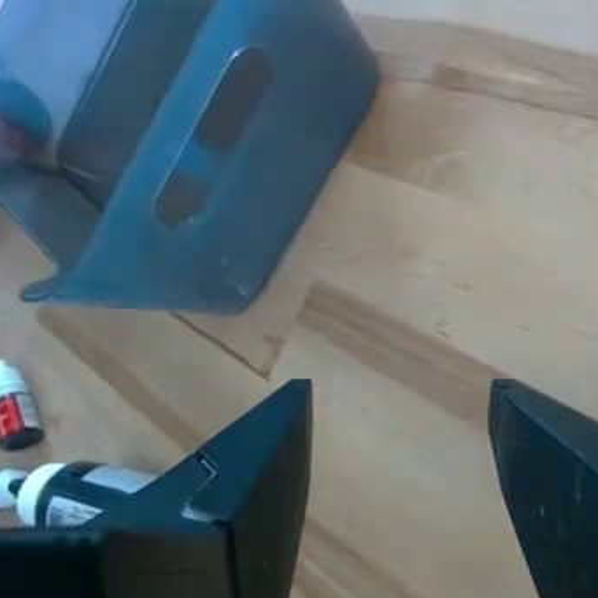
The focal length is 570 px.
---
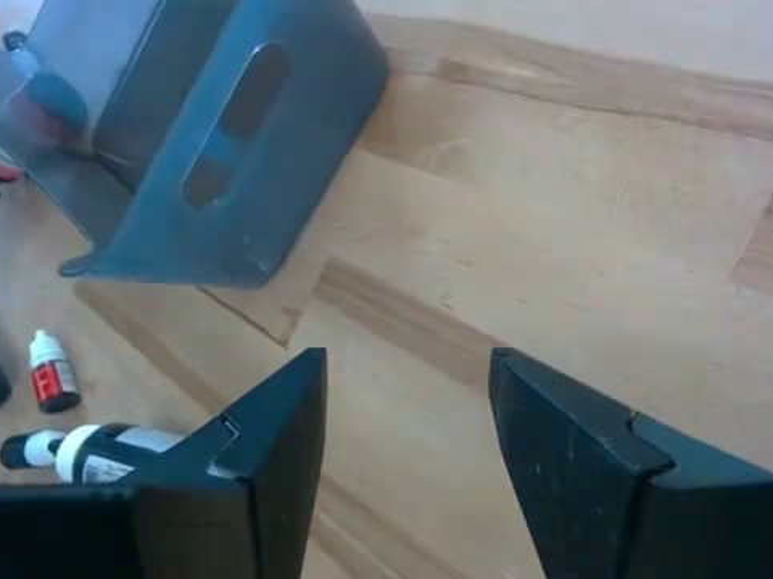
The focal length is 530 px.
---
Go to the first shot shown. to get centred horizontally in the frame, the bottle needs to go right.
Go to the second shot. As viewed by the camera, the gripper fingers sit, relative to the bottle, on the right.
